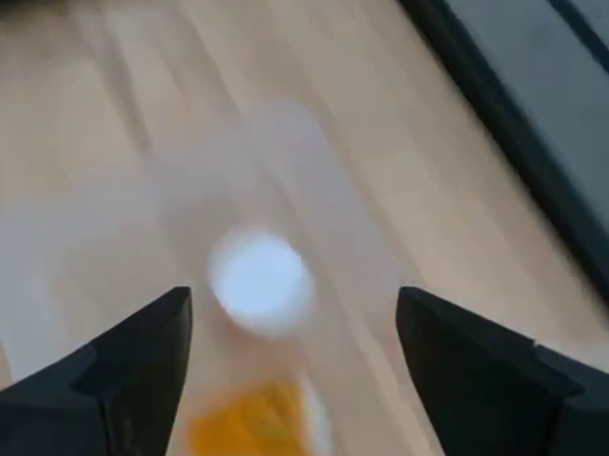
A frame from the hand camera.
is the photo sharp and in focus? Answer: no, it's very blurry
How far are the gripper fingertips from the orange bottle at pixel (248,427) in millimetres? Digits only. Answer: 152
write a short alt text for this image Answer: blurry wrist-camera view of a dark gripper reaching toward a white and orange item on a pale wooden surface.
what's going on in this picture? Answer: it's a blurry close-up of two dark gripper fingers over a light wood-toned surface, with a round white object and something orange between them.
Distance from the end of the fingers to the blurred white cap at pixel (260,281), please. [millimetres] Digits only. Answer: 95
